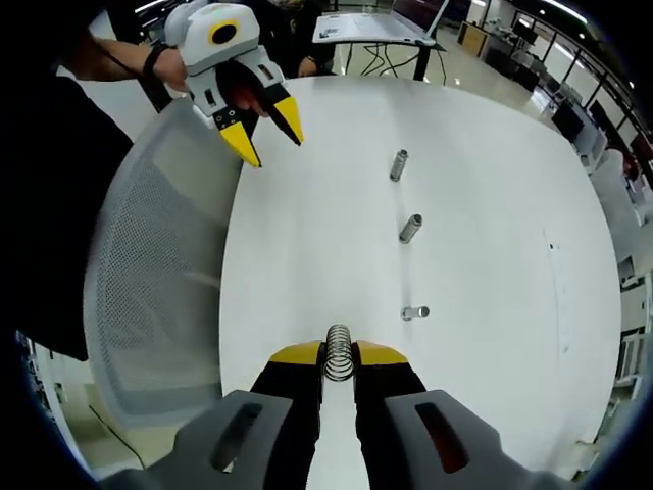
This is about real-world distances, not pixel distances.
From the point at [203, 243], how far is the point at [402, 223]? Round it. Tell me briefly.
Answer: Roughly 0.32m.
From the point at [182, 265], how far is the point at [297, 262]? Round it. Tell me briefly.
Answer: Roughly 0.20m.
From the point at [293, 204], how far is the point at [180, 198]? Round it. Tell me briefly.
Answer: Roughly 0.19m.
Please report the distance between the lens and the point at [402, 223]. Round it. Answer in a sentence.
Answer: I'd estimate 0.29m.
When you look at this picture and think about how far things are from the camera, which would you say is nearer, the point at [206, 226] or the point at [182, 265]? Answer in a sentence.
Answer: The point at [182, 265] sits closer.
